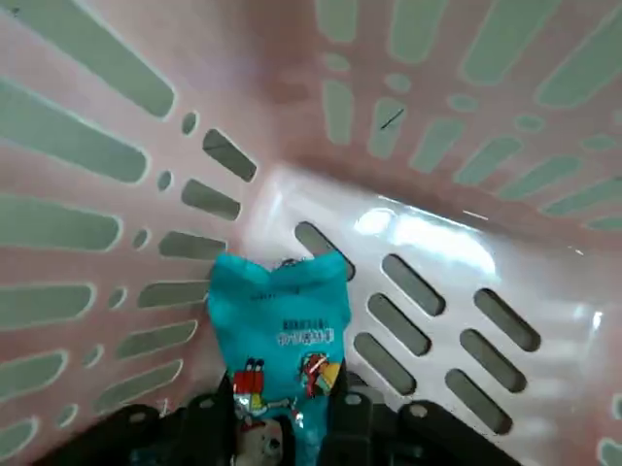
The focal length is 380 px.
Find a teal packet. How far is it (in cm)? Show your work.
Pixel: (279, 319)
Endpoints: (224, 361), (343, 358)
Size in pixels = sqrt((343 - 224)^2 + (361 - 358)^2) = 119 px
True size: about 3.5 cm
Depth = focal length * true size / size in pixels = 380 * 3.5 / 119 = 11.2 cm
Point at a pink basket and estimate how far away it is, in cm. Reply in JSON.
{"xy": [178, 131], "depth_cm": 9.2}
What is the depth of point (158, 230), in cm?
9.9
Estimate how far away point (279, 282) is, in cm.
11.8
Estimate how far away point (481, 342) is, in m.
0.158
